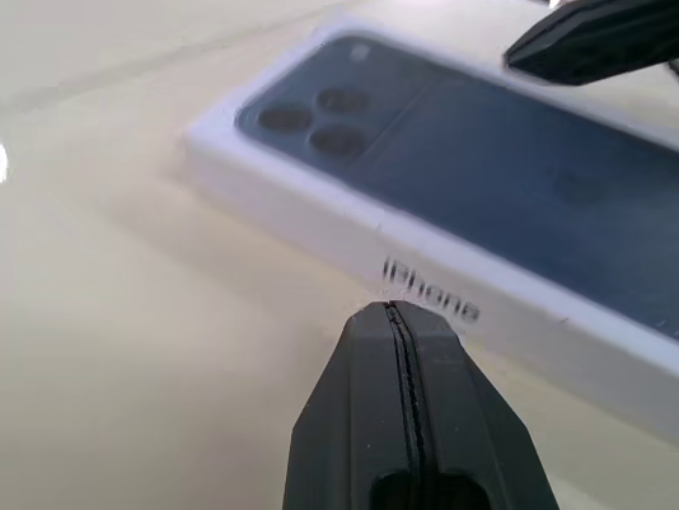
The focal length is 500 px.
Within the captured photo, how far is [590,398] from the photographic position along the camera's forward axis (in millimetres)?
111

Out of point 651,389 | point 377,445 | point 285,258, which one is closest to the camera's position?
point 377,445

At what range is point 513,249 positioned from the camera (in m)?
0.11

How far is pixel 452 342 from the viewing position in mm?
77

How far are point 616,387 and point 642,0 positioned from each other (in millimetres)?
122

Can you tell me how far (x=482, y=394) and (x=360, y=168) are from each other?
7.4 centimetres

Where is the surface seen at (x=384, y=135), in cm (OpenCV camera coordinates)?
(1.3, -3.3, 13.9)

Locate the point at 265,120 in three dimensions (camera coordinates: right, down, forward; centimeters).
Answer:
(-2.1, -3.9, 14.4)

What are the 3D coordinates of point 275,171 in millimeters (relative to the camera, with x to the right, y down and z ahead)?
(-17, -22, 131)

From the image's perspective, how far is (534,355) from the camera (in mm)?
114

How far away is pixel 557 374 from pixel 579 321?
0.02m

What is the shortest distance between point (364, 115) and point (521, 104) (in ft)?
0.17

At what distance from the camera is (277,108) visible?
0.14 meters

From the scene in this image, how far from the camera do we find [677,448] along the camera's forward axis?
10.9 centimetres

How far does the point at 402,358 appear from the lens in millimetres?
73

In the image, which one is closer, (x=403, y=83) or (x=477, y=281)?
(x=477, y=281)

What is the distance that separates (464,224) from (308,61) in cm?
8.0

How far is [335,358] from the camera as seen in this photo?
78mm

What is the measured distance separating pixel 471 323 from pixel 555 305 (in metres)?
0.02

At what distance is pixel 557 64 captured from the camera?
6.46 inches

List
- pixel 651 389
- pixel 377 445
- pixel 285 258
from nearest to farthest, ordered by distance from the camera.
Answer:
1. pixel 377 445
2. pixel 651 389
3. pixel 285 258

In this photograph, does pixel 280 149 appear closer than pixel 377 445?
No
